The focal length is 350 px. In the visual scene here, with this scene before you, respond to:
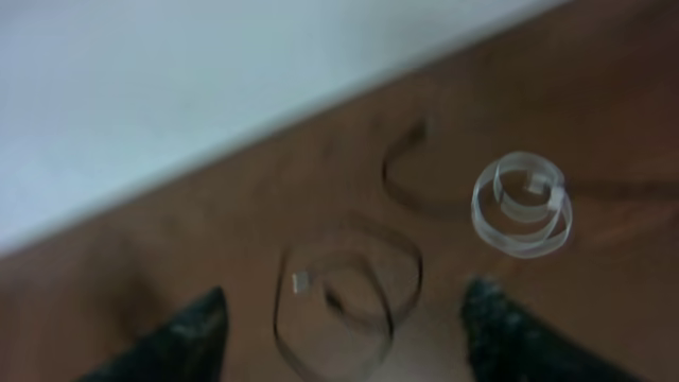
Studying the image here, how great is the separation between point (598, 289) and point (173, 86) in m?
0.60

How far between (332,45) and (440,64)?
0.19 metres

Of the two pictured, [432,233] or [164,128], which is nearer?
[432,233]

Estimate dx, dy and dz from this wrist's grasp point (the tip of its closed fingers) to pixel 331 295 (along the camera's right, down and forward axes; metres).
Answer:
(-0.007, 0.122, 0.415)

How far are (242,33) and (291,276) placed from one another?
35.3 cm

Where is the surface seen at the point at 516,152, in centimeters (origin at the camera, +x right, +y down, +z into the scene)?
(25.3, -5.2, 48.2)

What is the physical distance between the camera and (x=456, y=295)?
45.5 centimetres

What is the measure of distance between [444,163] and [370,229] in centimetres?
14.6

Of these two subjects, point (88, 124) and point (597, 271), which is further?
point (88, 124)

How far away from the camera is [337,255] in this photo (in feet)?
1.72

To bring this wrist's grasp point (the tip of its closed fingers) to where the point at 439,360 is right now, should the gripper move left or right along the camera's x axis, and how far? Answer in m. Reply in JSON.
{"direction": "right", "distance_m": 0.133}

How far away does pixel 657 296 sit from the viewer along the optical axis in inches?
15.24

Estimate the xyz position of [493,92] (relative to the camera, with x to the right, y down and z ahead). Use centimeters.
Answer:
(23.7, -14.5, 51.6)

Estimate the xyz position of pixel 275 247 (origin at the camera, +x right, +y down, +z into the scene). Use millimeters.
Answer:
(-99, 95, 563)

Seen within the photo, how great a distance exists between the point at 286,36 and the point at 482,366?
0.46 metres

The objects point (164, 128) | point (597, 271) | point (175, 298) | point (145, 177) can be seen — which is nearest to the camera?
point (597, 271)

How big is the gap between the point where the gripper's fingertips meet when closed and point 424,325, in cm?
40.8

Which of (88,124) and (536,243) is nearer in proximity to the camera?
(536,243)

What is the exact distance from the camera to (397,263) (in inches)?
19.36

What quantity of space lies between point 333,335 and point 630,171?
0.45 metres

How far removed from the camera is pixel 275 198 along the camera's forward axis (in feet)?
1.93

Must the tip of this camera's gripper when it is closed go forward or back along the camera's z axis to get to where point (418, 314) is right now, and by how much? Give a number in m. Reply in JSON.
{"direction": "forward", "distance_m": 0.369}

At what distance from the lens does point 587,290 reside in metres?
0.41

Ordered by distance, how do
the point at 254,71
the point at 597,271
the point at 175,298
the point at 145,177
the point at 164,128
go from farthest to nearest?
the point at 145,177 > the point at 175,298 > the point at 164,128 > the point at 254,71 > the point at 597,271

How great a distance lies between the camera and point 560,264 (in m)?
0.43

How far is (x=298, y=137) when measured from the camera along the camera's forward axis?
609mm

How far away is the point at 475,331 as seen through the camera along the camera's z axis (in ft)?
0.26
